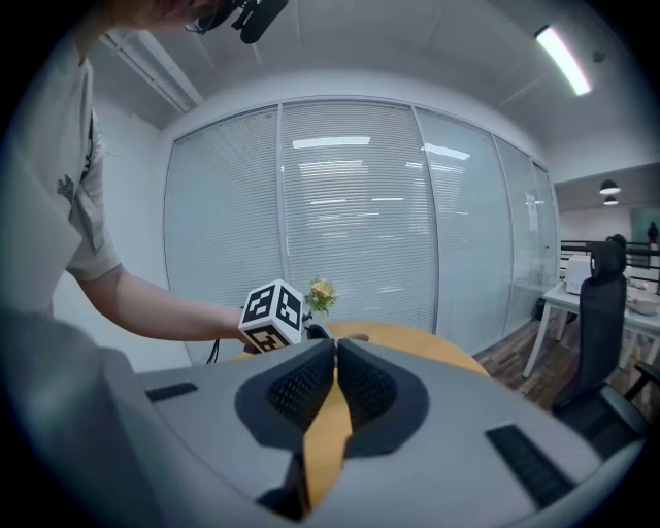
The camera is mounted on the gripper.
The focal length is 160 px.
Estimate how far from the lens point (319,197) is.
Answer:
~956 mm
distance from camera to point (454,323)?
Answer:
~1101 mm
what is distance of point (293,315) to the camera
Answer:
~212 mm
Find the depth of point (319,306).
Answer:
~606 mm
